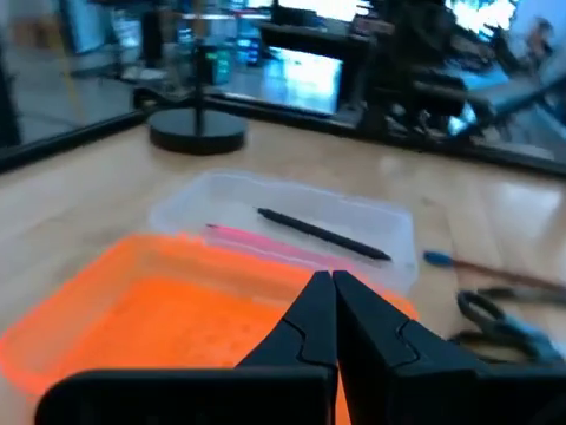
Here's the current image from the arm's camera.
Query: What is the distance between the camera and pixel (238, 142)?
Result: 0.620 metres
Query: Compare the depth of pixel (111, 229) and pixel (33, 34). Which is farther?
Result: pixel (33, 34)
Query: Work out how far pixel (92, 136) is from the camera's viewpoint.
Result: 0.572 metres
